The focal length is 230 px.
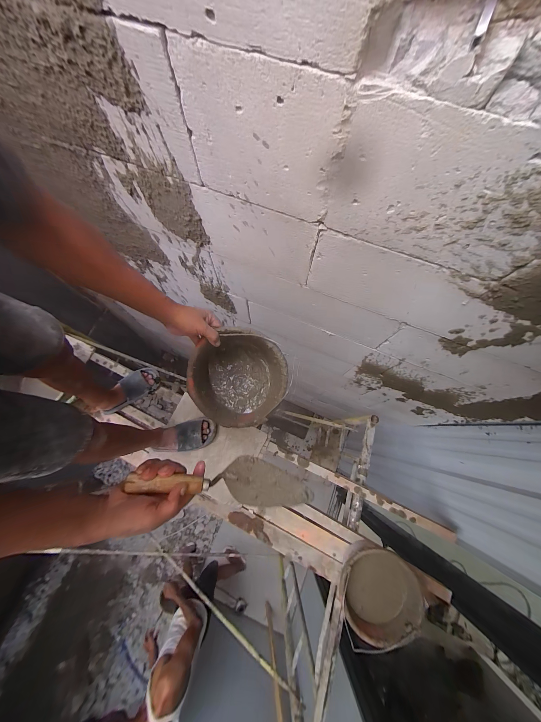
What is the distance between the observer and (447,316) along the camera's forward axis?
1.777 feet

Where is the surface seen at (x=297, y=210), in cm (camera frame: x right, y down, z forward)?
(5.2, -29.3, 45.1)

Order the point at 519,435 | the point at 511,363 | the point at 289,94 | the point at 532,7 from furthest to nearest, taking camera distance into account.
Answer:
the point at 519,435, the point at 511,363, the point at 289,94, the point at 532,7

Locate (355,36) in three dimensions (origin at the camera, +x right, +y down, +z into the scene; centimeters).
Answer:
(9.0, -34.2, 24.4)

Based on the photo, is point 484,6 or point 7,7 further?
point 7,7

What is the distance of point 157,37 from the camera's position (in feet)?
1.001

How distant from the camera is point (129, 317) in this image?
6.574 ft

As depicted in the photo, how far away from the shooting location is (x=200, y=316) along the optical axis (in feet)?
1.611

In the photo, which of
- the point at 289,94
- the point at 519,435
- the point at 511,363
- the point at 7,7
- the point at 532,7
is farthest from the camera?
the point at 519,435

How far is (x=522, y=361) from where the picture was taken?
0.577 metres

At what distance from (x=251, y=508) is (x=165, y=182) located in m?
1.104

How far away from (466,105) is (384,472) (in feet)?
6.098

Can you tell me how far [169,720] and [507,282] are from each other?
86.57 inches

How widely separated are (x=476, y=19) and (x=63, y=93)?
2.085ft

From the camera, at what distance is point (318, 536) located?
90.2 cm

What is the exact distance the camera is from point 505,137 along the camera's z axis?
26.5cm

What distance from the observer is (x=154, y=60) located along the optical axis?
32.8 cm

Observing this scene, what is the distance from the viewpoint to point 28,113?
19.66 inches

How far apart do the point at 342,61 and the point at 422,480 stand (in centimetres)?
164.2

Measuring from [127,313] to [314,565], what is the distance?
6.948 feet

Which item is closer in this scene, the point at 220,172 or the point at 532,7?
the point at 532,7

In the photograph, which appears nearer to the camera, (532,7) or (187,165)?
(532,7)

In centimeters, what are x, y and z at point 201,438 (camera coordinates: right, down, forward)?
(-29.2, 32.7, 98.1)
